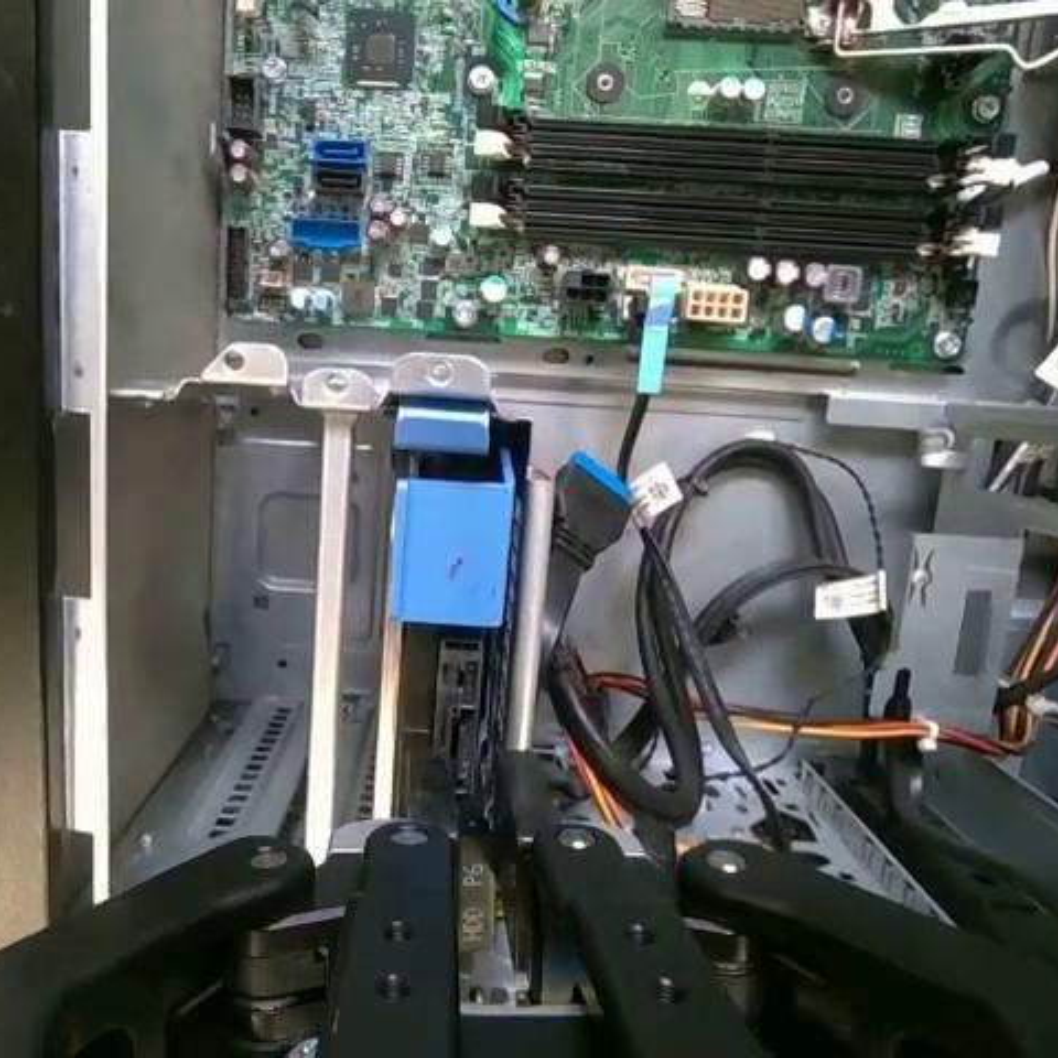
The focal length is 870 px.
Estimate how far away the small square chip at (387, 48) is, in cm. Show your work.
Real size ≈ 2.2 cm
Endpoints: (347, 48), (415, 48)
Apparent size = 415 − 347 = 68 px
Distance = focal length × real size ÷ apparent size = 870 × 2.2 ÷ 68 = 28.1 cm
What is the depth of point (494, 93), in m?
0.275
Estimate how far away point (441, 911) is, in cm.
9.7
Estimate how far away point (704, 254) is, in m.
0.278
